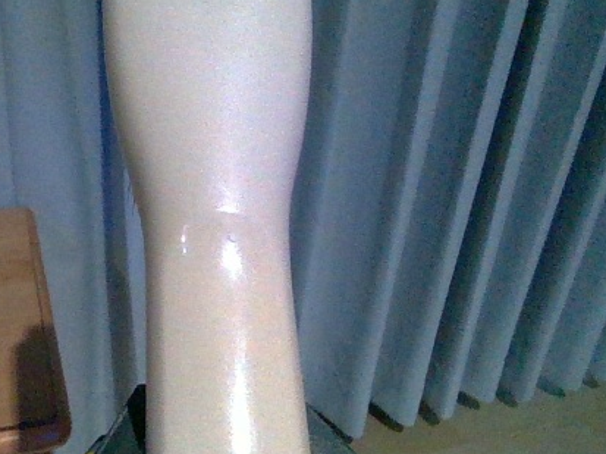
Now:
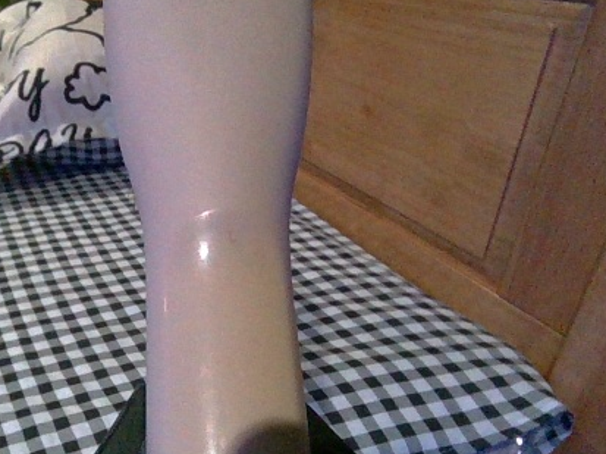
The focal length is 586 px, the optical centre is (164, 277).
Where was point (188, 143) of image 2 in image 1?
moved
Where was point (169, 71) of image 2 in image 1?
moved
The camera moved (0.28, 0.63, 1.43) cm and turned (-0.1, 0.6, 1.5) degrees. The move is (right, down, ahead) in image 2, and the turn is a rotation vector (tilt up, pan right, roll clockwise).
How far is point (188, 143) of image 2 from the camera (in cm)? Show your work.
In image 1: it moved, so can't triangulate
Estimated depth ≈ 8.9 cm
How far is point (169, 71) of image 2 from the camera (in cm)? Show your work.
In image 1: it moved, so can't triangulate
Estimated depth ≈ 9.2 cm
